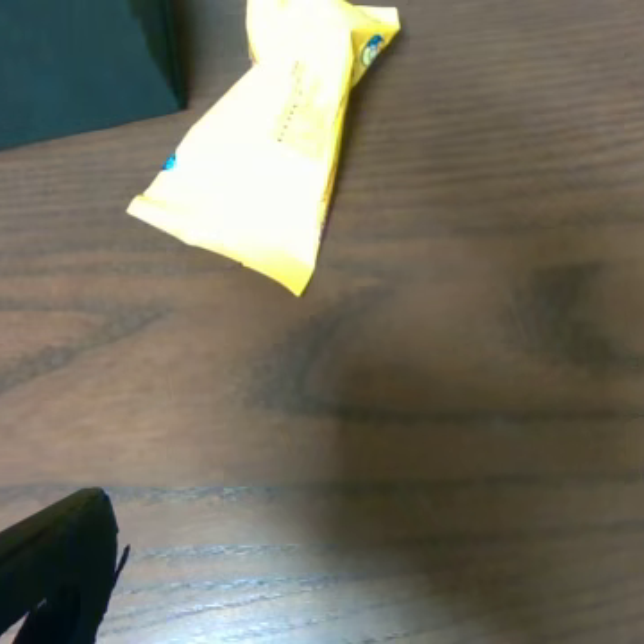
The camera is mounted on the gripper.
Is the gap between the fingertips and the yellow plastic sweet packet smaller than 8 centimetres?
no
